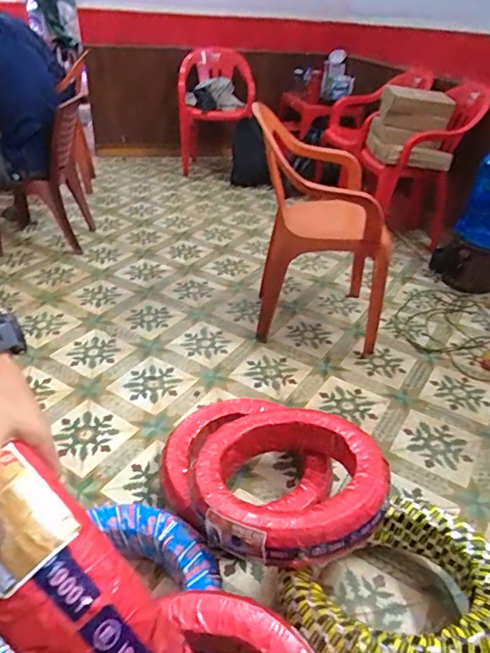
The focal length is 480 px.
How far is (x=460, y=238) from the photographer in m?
1.981

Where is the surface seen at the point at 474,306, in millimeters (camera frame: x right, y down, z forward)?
(911, -81, 1885)

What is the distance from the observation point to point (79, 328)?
1.736m

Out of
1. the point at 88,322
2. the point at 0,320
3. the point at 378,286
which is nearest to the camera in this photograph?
the point at 0,320

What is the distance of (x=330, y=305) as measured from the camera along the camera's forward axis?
1936 mm

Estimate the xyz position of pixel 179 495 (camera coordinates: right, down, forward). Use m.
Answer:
(-0.150, 0.385, 1.084)

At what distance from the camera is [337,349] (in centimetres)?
167.2

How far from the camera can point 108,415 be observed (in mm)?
1404

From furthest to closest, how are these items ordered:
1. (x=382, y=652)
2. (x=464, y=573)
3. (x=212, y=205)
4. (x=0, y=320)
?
1. (x=212, y=205)
2. (x=464, y=573)
3. (x=382, y=652)
4. (x=0, y=320)

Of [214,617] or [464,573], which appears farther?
[464,573]

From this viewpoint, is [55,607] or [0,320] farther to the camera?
[0,320]

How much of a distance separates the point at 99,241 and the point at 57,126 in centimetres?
54.4

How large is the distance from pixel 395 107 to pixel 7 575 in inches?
84.71

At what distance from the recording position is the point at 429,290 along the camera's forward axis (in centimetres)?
199.5

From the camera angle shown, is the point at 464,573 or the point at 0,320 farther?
the point at 464,573

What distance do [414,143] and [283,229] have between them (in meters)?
0.765

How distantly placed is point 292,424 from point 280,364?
474 millimetres

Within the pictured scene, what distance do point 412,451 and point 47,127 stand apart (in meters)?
1.814

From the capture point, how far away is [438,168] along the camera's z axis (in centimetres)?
192.3

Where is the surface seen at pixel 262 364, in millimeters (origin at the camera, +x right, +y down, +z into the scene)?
(58, 128, 1612)

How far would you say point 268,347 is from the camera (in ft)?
5.469

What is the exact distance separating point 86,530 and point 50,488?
0.046 m

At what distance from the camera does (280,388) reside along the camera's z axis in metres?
1.541
